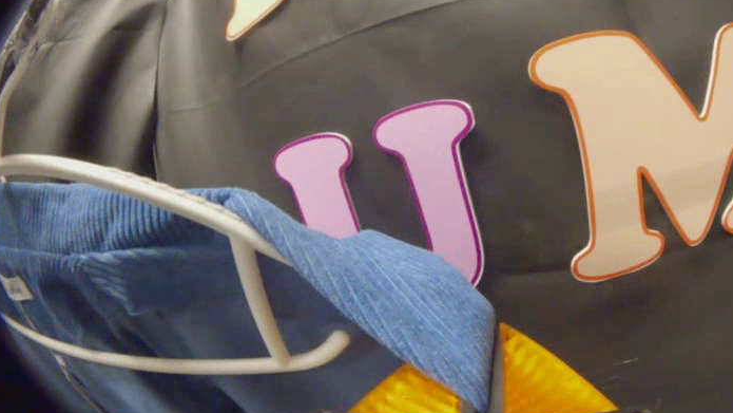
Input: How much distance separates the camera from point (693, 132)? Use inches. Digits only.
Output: 8.7
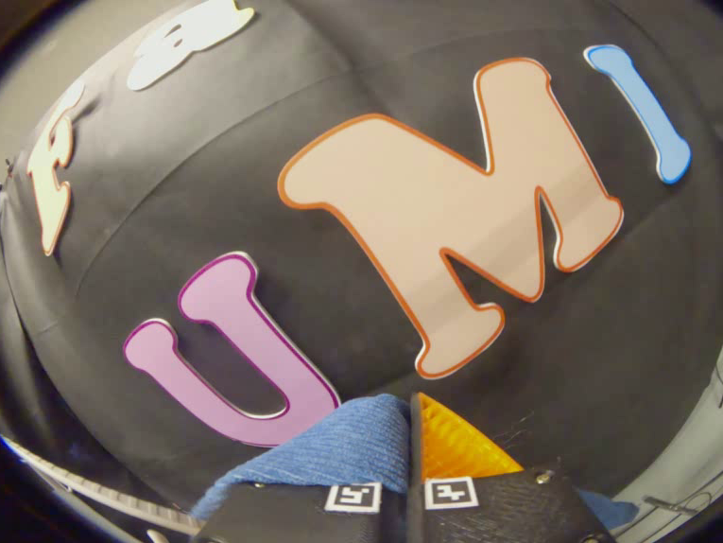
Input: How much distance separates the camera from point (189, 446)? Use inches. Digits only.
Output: 12.9
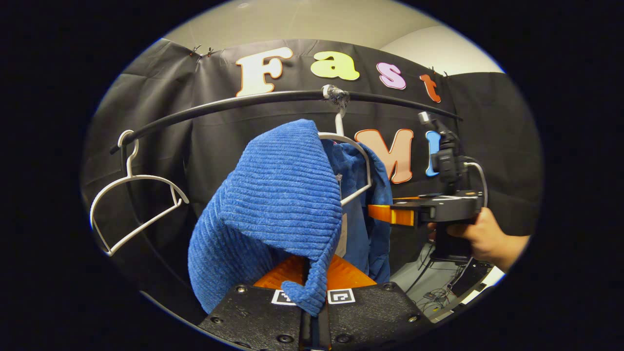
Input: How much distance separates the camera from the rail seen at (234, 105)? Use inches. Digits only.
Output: 6.3
